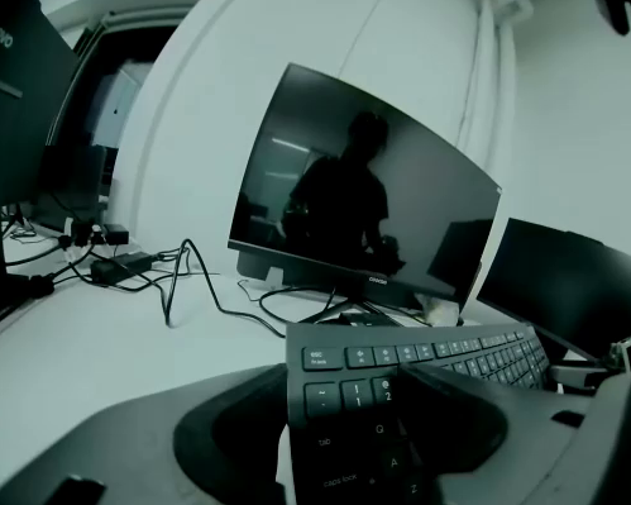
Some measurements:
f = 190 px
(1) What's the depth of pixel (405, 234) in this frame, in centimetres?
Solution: 37.9 centimetres
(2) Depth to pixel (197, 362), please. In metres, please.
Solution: 0.194 metres
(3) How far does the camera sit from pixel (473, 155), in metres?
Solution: 0.517 metres
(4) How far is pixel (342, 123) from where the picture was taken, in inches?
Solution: 12.6 inches
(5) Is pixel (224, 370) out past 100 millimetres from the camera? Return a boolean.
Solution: True
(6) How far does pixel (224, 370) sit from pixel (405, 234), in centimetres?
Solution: 39.6 centimetres
